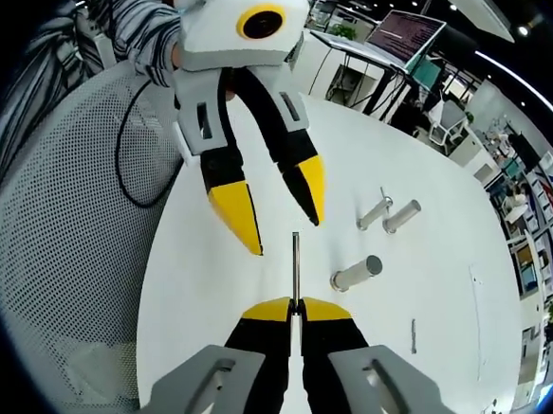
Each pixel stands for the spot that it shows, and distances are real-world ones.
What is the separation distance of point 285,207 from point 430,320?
27.8 centimetres

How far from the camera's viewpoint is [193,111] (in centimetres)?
10.2

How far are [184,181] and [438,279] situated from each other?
41.7 cm

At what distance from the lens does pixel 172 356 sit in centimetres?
12.7

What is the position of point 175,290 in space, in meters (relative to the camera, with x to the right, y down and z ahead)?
(-0.098, 0.080, 0.165)

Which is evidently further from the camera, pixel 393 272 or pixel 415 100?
pixel 415 100

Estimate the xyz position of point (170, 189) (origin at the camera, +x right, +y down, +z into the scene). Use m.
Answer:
(-0.147, -0.024, 0.251)

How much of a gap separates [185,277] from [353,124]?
0.46 metres

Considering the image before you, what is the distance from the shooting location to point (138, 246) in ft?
0.63

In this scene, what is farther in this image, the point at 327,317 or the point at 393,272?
the point at 393,272

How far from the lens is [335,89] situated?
207.4 cm

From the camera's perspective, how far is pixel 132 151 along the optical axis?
18.1 cm

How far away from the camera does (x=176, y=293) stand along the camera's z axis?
0.16m

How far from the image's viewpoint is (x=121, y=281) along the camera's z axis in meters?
0.16

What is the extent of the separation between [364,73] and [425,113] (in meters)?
0.87

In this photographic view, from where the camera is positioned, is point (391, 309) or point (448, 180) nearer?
point (391, 309)

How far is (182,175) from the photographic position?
23.8 cm

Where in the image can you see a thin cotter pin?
[295,267]
